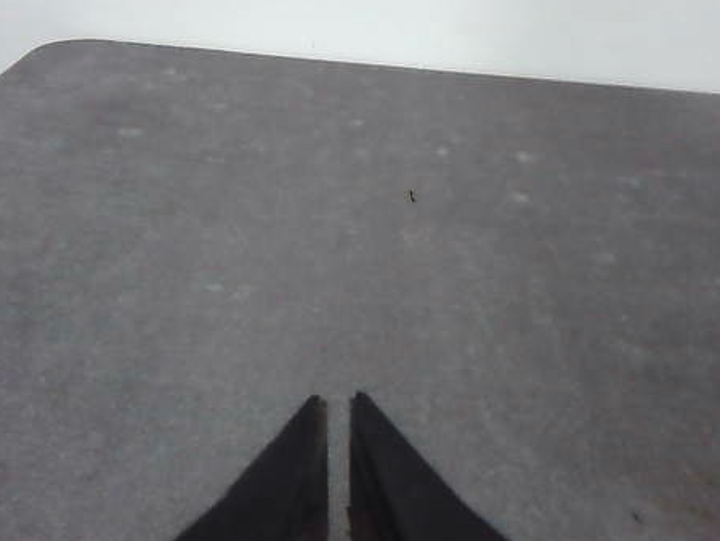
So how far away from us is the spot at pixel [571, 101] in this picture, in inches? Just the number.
27.1
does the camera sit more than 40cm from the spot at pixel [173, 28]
yes
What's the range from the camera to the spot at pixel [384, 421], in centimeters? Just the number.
11.0
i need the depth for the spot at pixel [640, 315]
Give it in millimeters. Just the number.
405
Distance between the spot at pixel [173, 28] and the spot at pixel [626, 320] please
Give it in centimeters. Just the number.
51.8
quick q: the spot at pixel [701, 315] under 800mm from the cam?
yes
